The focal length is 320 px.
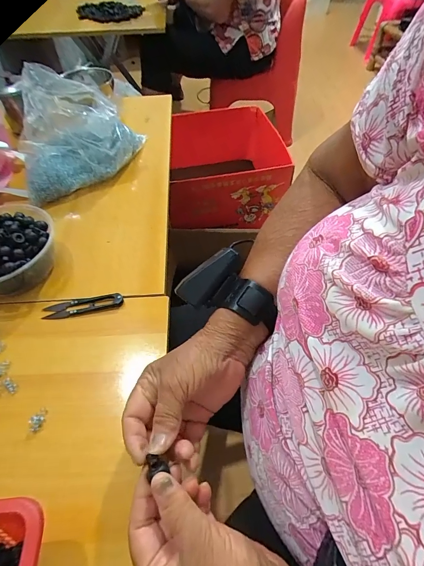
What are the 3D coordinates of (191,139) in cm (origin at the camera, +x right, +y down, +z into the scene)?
(-6.9, -48.9, 108.9)

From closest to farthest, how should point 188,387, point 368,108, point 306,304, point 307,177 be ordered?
point 306,304, point 368,108, point 188,387, point 307,177

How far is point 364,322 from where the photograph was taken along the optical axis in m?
0.168

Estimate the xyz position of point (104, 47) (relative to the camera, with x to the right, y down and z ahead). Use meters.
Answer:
(-0.456, -0.998, 1.355)

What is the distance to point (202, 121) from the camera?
103.9 cm

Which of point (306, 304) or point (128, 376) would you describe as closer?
point (306, 304)

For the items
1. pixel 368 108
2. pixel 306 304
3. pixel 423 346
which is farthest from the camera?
pixel 368 108

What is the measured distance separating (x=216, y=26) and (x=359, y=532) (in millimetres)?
1439

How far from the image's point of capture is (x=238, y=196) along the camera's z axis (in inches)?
34.53

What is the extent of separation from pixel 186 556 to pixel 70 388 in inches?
8.45

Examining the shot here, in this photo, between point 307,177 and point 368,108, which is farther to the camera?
point 307,177

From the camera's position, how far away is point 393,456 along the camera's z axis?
0.519 ft

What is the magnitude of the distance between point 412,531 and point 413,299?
10.3 cm

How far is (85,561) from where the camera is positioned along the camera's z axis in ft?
0.890

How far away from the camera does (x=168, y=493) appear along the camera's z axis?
234 mm

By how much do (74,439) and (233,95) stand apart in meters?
1.476

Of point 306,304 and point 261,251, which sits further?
point 261,251

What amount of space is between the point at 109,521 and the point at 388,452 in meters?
0.256

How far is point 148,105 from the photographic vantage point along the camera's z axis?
2.571 ft

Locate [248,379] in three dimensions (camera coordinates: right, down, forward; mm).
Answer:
(36, 95, 311)

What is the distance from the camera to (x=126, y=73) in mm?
1455

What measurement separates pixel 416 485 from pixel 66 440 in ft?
1.015

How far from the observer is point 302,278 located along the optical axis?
0.214 m
